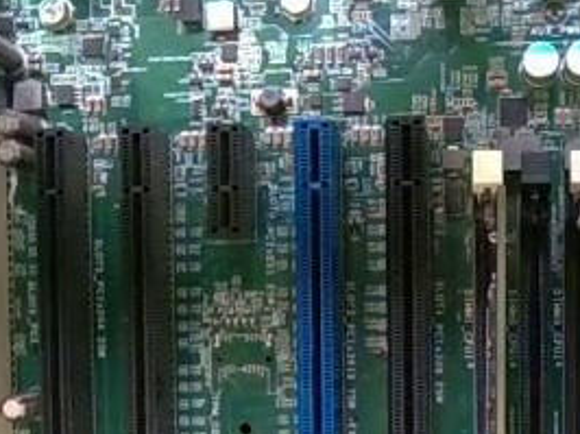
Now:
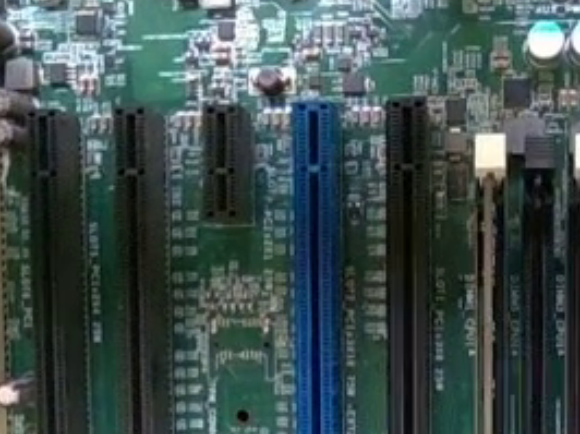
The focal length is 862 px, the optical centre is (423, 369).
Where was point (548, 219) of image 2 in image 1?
[545, 233]
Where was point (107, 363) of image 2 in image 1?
[112, 377]
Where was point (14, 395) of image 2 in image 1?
[20, 409]
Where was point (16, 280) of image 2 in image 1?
[22, 296]
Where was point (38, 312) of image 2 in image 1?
[44, 328]
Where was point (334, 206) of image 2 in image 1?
[335, 222]
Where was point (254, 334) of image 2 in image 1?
[256, 348]
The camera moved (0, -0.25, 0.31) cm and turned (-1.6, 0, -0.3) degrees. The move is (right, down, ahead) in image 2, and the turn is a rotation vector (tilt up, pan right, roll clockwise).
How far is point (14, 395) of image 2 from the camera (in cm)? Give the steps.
Same point in image 1: (20, 409)
Lens distortion: small
Corrected for the turn = (20, 409) rotated by (1.6, 0, 0.3) degrees = (20, 383)
Parallax in y = 383 - 395 = -12 px
Pixels from centre = 383 - 369 = 14 px
Depth = (focal length · move down - pixels from centre · move ahead) / parallax = (862 · (-0.25) - 14 · 0.31) / (-12) = (-215.5 - 4.34) / (-12) = -219.84 / (-12) = 18.3 cm
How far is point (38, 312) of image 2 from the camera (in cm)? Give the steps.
Same point in image 1: (44, 328)
Lens distortion: small
Corrected for the turn = (44, 328) rotated by (1.6, 0, 0.3) degrees = (44, 302)
Parallax in y = 302 - 312 = -10 px
Pixels from centre = 302 - 369 = -67 px
Depth = (focal length · move down - pixels from centre · move ahead) / parallax = (862 · (-0.25) - (-67) · 0.31) / (-10) = (-215.5 - (-20.77)) / (-10) = -194.73 / (-10) = 19.5 cm
